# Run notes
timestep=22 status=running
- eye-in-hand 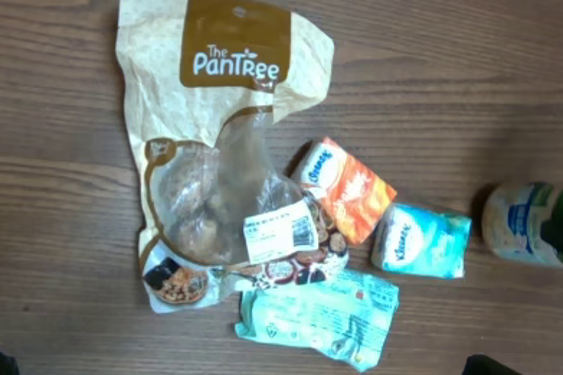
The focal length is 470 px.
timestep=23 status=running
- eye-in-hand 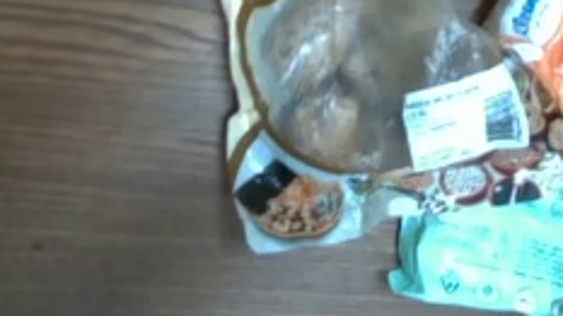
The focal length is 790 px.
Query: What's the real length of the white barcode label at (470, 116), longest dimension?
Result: I'd say 0.048m.
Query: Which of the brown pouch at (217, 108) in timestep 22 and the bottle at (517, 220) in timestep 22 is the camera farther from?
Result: The bottle lies farther out.
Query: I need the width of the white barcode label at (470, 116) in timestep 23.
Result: Approximately 0.032m.
